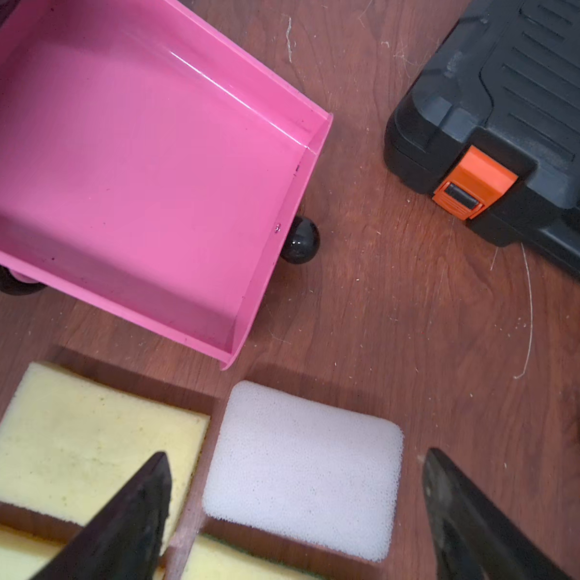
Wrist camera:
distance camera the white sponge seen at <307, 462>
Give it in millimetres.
198 mm
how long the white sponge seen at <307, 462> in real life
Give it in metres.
0.113 m
